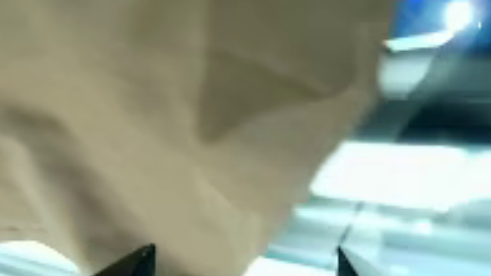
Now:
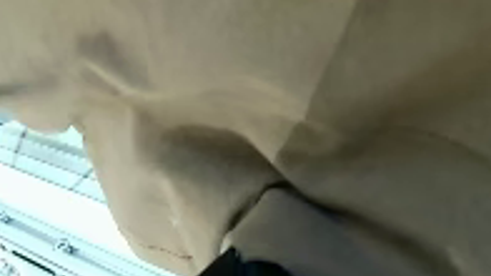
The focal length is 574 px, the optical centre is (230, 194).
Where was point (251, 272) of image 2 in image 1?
on the gripper
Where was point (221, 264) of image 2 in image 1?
on the gripper
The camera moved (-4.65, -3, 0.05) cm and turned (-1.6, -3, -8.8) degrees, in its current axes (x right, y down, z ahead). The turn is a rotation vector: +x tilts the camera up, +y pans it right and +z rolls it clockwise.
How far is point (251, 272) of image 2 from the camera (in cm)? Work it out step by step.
Same point in image 1: it moves with the camera, so can't triangulate
Depth: about 13.7 cm
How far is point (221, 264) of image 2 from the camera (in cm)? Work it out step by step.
Same point in image 1: it moves with the camera, so can't triangulate
Depth: about 14.4 cm
